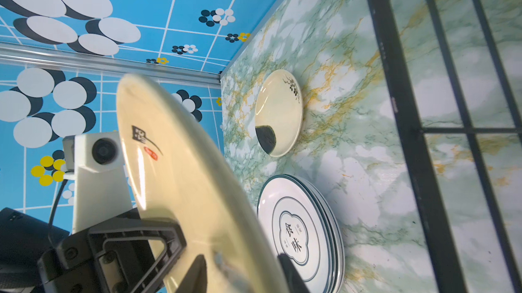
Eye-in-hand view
**teleop check: sideways distance from claw to the stacked white plates near (x=296, y=232)? I need it in centimetres. Use signs: + is right.**
8.9

